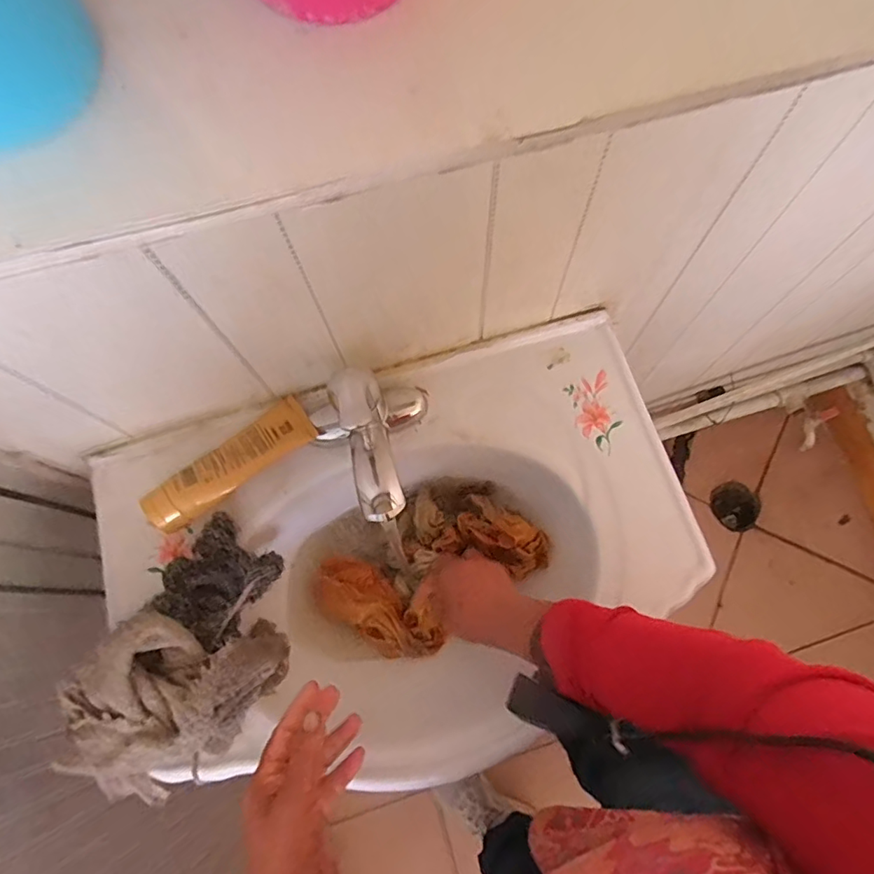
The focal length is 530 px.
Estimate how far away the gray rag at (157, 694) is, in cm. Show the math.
Edge pixels: (265, 619), (110, 801)
Actual span ≈ 22.1 cm
Span in pixels = √((265 − 110)² + (801 − 619)²) = 239 px
Depth = focal length × actual span / span in pixels = 530 × 22.1 / 239 = 49.0 cm
